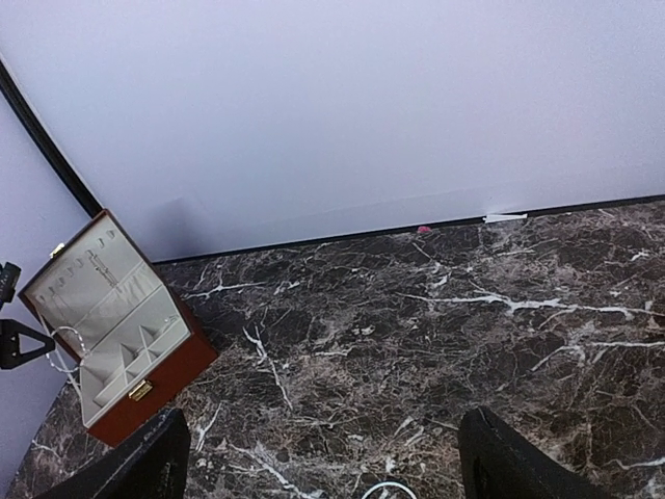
Operator: Tell me if the spot at pixel (187,368) is beyond 80 cm from the camera.
Robot: no
Operator: How far into the scene is the spot at pixel (491,298), counting from the camera? (Unit: cm) A rough figure will do. Number only.
Robot: 36
Operator: How distant is the spot at pixel (345,288) from the spot at pixel (434,66)? (Unit: cm) A rough figure will do. Number only.
Robot: 31
